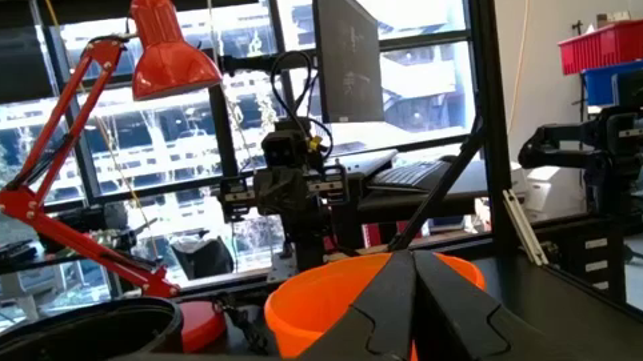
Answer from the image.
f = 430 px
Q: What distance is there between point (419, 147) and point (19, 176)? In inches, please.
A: About 126.2 in apart.
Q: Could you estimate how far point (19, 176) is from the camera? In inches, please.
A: Looks like 24.4 in.
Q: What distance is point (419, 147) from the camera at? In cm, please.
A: That's 356.7 cm.
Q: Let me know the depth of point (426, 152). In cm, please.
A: Its depth is about 357.5 cm.
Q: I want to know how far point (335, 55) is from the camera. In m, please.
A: It's 1.100 m away.
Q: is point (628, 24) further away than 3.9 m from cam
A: No
